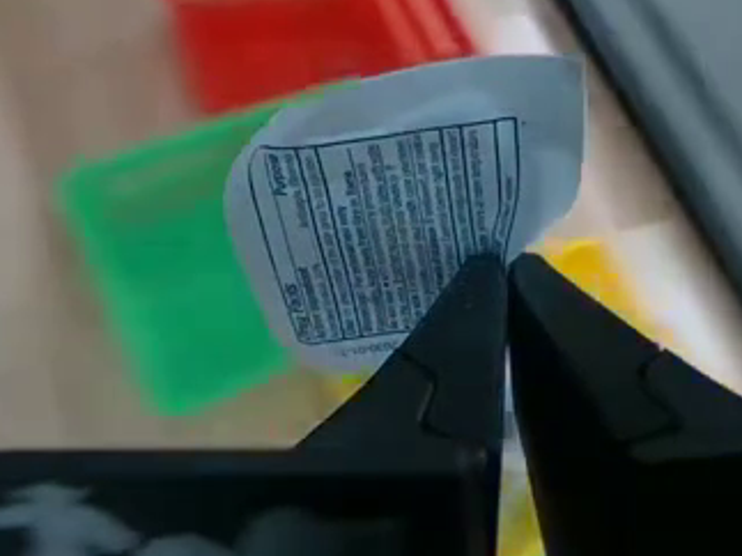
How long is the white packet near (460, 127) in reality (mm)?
58 mm
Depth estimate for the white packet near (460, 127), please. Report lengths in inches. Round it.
4 in
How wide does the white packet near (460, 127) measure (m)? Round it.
0.03 m
